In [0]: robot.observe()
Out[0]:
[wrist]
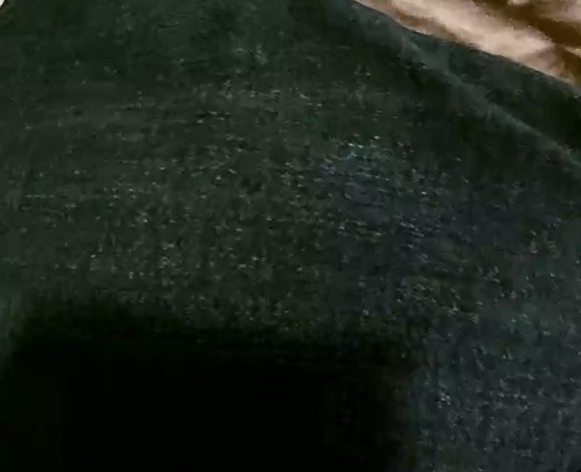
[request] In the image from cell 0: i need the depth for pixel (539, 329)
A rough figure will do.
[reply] 0.08 m
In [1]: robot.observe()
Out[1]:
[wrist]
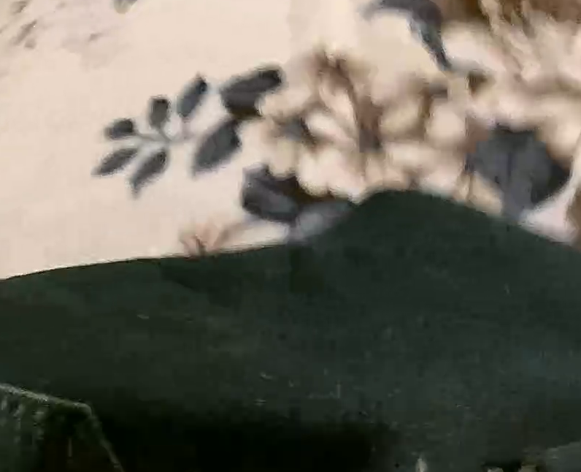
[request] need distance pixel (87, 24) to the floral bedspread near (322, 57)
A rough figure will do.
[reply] 0.17 m
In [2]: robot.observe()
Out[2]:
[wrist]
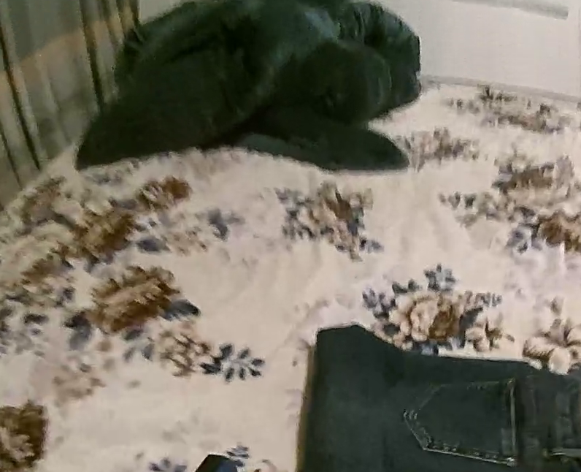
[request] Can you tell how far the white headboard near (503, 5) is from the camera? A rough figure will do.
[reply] 1.35 m
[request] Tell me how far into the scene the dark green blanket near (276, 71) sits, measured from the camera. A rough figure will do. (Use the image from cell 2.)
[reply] 0.97 m
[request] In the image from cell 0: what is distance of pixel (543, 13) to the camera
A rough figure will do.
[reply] 0.11 m
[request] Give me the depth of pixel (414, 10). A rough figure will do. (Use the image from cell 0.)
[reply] 0.11 m
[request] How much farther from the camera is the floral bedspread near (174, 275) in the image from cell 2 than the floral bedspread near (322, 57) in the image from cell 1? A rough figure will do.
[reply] 0.56 m
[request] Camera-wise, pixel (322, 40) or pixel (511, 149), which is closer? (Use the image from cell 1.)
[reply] pixel (511, 149)
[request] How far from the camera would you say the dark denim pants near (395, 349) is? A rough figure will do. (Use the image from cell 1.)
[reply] 0.12 m
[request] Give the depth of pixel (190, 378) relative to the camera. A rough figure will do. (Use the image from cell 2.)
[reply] 0.58 m
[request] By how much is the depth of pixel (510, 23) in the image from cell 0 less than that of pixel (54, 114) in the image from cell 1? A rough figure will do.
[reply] 0.10 m
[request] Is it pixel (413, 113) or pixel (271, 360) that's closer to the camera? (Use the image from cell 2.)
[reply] pixel (271, 360)
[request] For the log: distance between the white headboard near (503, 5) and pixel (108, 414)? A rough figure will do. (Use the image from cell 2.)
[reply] 1.67 m
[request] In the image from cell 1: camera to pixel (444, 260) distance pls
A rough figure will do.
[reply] 0.12 m
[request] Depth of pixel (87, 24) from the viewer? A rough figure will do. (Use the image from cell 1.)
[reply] 0.25 m
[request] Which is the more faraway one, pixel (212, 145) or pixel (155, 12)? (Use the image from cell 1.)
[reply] pixel (155, 12)
